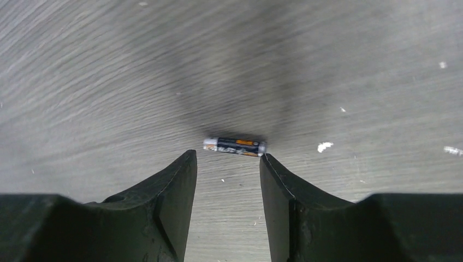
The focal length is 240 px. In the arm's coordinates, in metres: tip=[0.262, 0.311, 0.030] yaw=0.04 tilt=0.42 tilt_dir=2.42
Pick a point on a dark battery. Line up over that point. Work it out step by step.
Dark battery: pixel (235, 146)
Spot straight below the gripper: (233, 147)
Gap right in the image: about 0.000 m
Gap up in the image: about 0.001 m
Image right, in the arm's axes = (cos(yaw), sin(yaw)) = (cos(0.04), sin(0.04)) = (0.999, 0.040)
Image up, in the arm's axes = (-sin(yaw), cos(yaw)) = (-0.040, 0.999)
Move = gap right * image right + gap up * image up = 0.000 * (0.999, 0.040) + 0.001 * (-0.040, 0.999) = (0.000, 0.001) m
Target = tip + move = (0.262, 0.311) + (0.000, 0.001) = (0.262, 0.312) m
Length of the move = sqrt(0.000^2 + 0.001^2) = 0.001 m
Lined up already (within 0.02 m)? 0.001 < 0.02, so yes
